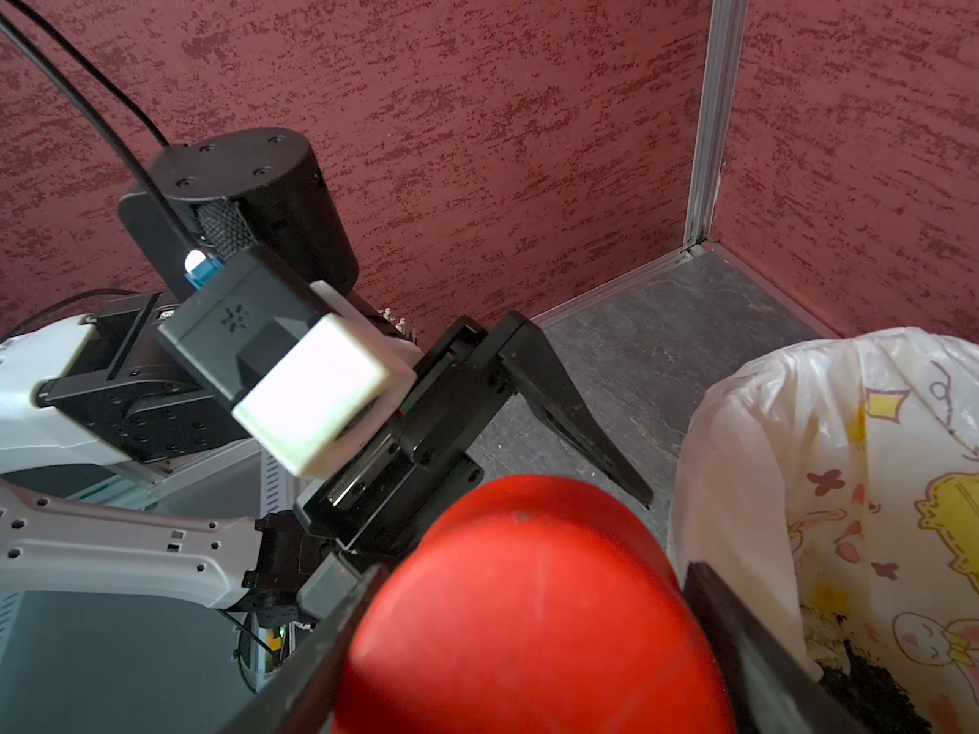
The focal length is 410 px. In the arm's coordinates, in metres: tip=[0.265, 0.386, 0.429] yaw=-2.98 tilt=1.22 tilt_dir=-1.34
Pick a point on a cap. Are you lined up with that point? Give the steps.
Cap: at (536, 622)
Going straight down, the gripper lands at: (534, 594)
Error right in the picture ~ 0.006 m
Error up in the picture ~ -0.012 m
Picture right, in the arm's axes = (cos(yaw), sin(yaw)) = (cos(-2.98), sin(-2.98)) = (-0.987, -0.161)
Picture up, in the arm's axes = (-sin(yaw), cos(yaw)) = (0.161, -0.987)
Move = error right * picture right + error up * picture up = 0.006 * (-0.987, -0.161) + (-0.012) * (0.161, -0.987) = (-0.008, 0.011) m
Target = tip + move = (0.265, 0.386) + (-0.008, 0.011) = (0.257, 0.397) m
Distance to move = sqrt((-0.008)**2 + 0.011**2) = 0.014 m
Lined up (within 0.02 m)? 0.014 < 0.02, so yes
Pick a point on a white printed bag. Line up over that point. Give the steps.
White printed bag: at (905, 446)
Going straight down, the gripper lands at: (534, 594)
Error right in the picture ~ 0.195 m
Error up in the picture ~ 0.104 m
Picture right, in the arm's axes = (cos(yaw), sin(yaw)) = (cos(-2.98), sin(-2.98)) = (-0.987, -0.161)
Picture up, in the arm's axes = (-sin(yaw), cos(yaw)) = (0.161, -0.987)
Move = error right * picture right + error up * picture up = 0.195 * (-0.987, -0.161) + 0.104 * (0.161, -0.987) = (-0.176, -0.134) m
Target = tip + move = (0.265, 0.386) + (-0.176, -0.134) = (0.089, 0.252) m
Distance to move = sqrt((-0.176)**2 + (-0.134)**2) = 0.221 m
Lined up before moving (within 0.02 m)? 0.221 >= 0.02, so no
